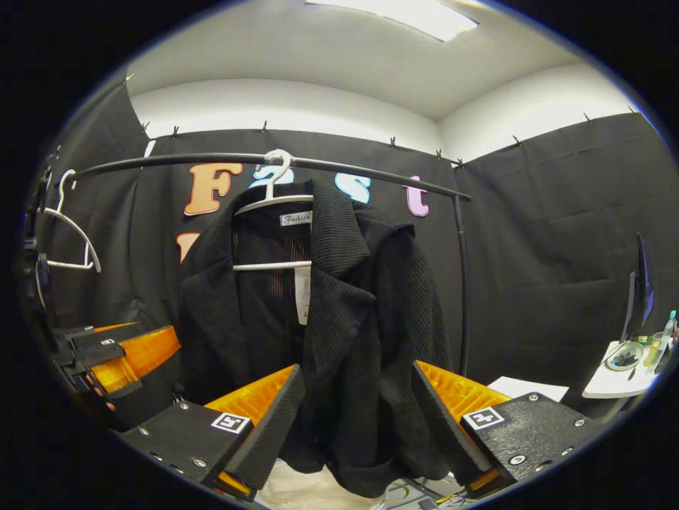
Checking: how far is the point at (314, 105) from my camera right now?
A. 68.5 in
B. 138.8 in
A
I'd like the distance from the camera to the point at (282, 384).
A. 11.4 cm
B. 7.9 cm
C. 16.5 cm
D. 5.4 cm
A
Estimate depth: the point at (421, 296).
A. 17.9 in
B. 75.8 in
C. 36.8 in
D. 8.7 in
D
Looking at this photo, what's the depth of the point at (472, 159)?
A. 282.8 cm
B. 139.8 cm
B
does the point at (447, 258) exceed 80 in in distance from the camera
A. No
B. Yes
A
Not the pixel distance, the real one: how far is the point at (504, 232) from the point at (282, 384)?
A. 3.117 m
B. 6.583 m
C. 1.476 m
C
